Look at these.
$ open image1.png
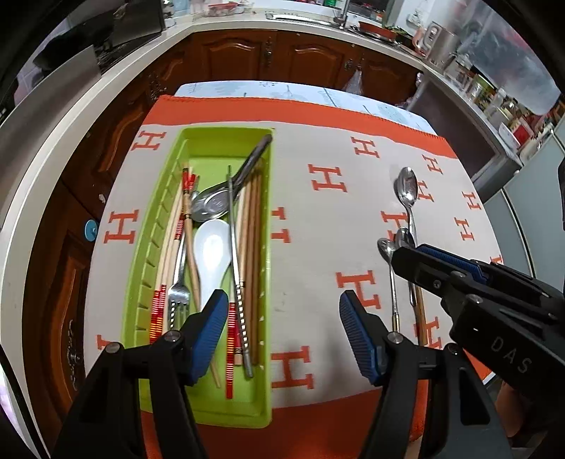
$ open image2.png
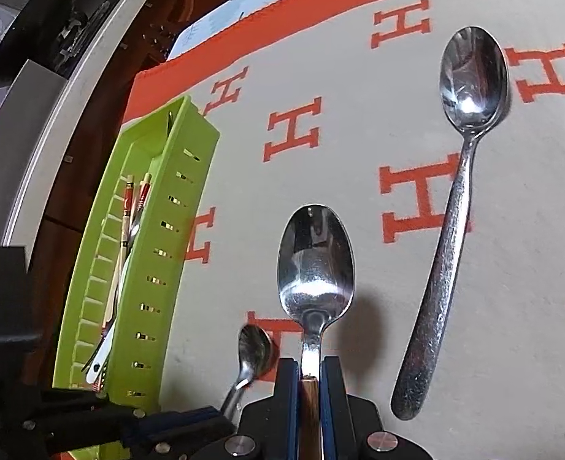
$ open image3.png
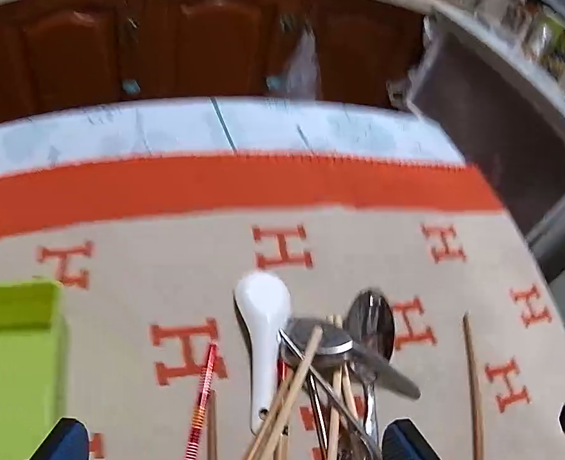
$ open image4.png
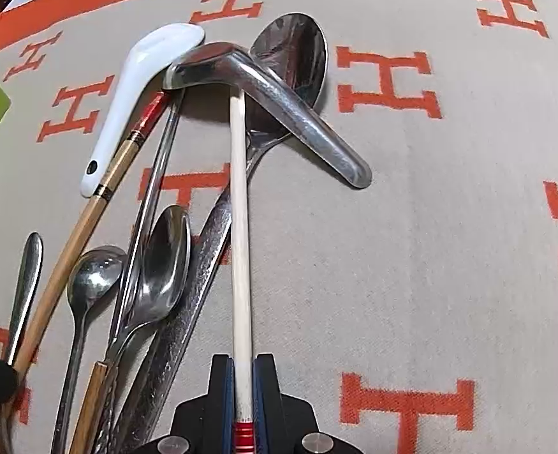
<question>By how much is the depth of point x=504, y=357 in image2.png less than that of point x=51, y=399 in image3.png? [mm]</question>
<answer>32</answer>
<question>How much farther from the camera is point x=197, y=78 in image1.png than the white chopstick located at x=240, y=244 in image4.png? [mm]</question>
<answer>611</answer>
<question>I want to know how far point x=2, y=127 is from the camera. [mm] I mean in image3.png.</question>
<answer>374</answer>
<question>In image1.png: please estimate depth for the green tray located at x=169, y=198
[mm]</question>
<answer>216</answer>
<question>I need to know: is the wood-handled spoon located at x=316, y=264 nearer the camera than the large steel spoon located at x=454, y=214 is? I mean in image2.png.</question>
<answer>yes</answer>
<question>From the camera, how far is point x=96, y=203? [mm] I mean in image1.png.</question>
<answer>282</answer>
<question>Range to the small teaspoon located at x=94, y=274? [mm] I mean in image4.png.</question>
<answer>148</answer>
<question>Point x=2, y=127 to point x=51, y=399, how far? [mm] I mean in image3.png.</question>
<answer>379</answer>
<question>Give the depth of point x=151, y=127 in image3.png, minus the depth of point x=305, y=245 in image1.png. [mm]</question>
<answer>171</answer>
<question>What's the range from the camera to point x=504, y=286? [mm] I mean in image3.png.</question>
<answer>359</answer>
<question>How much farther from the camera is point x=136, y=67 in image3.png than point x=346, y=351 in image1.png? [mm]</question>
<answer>680</answer>
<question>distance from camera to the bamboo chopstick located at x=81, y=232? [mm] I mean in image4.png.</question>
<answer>160</answer>
